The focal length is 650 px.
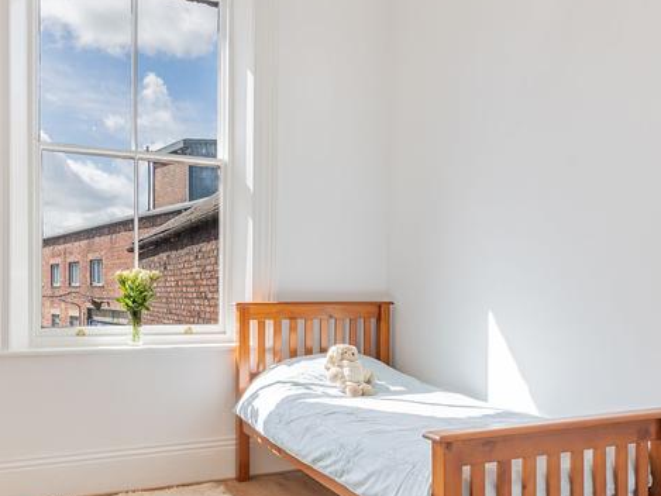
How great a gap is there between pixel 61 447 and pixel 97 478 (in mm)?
210

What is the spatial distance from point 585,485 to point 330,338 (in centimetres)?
161

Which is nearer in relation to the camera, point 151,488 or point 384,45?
point 151,488

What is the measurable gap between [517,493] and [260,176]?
200cm

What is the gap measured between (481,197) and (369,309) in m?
0.85

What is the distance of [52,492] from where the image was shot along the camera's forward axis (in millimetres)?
2647

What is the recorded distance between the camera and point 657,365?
2000 mm

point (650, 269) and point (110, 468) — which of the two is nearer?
point (650, 269)

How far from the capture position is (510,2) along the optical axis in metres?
2.71

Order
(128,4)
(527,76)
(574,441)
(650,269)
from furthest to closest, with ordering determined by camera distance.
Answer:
(128,4) > (527,76) > (650,269) > (574,441)

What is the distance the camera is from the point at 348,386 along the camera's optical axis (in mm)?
2570

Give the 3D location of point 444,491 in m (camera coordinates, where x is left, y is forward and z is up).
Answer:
(-0.27, 1.52, -0.59)

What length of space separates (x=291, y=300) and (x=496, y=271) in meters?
1.03

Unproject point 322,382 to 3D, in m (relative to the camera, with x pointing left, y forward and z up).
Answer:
(0.04, 2.72, -0.58)

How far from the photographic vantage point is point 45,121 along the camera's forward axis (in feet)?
9.64

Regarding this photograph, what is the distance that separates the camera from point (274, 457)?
10.1ft

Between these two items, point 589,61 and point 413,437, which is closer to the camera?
point 413,437

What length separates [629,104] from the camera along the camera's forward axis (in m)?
2.17

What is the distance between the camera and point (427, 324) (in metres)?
3.11

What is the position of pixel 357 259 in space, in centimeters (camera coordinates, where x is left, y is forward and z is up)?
(-14, 340, -7)

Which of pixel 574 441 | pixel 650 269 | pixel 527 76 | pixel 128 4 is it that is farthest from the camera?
pixel 128 4

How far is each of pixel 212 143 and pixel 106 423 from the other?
144cm

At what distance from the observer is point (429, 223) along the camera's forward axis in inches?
124
